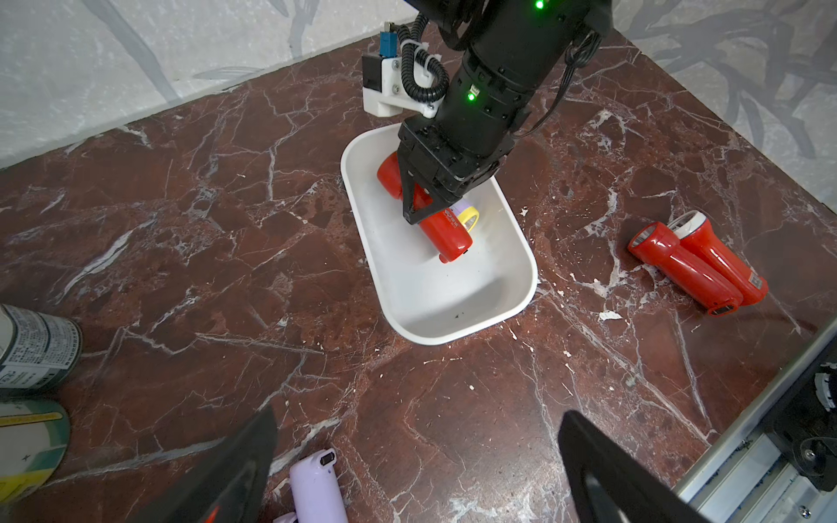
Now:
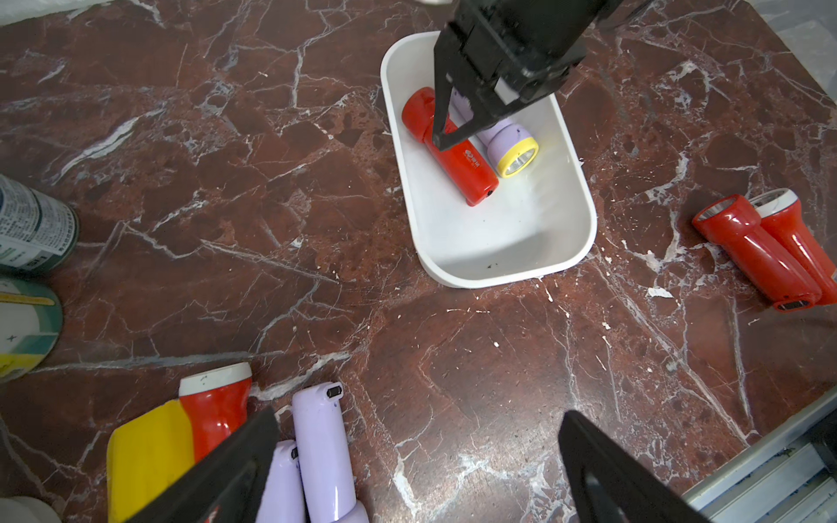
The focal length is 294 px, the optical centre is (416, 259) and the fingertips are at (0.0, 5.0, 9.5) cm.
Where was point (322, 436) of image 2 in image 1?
[320, 504]
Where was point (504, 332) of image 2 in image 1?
[477, 375]
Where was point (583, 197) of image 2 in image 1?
[522, 246]
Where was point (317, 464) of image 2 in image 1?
out of view
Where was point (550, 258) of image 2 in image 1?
[507, 302]
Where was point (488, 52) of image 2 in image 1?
[428, 164]
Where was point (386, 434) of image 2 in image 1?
[381, 491]
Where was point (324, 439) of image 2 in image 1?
[323, 507]
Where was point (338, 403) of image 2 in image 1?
[332, 469]
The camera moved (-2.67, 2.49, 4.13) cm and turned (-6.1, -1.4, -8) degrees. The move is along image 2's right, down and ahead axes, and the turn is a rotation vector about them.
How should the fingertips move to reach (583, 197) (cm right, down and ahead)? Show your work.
In image 1: (522, 246)
Lens distortion: small
With the camera's turn undone = (522, 246) rotated by (6.1, 1.4, 8) degrees = (534, 230)
Shift in x = 534 − 583 = -49 px
Pixels from centre = 534 − 416 = 118 px
Depth = (focal length × move right − pixels from centre × move ahead) / shift = (294 × (-2.67) − 118 × 4.13) / (-49) = (-784.98 − 487.34) / (-49) = -1272.32 / (-49) = 26.0 cm
Right of the camera ≈ 14.8 cm
Down from the camera ≈ -5.2 cm
Offset = (right, down, depth) − fingertips = (14.8, -5.2, 26.0) − (0.0, 5.0, 9.5) = (14.8, -10.2, 16.5) cm
Is that point where the fingertips would close? no
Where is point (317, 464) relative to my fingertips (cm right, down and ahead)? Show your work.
In image 1: out of view, so can't triangulate
Depth by eye ≈ 21.8 cm
Right of the camera ≈ -7.4 cm
Down from the camera ≈ 14.3 cm
Offset = (right, down, depth) − fingertips = (-7.4, 14.3, 21.8) − (0.0, 5.0, 9.5) = (-7.4, 9.3, 12.3) cm
Is that point where the fingertips would close? no
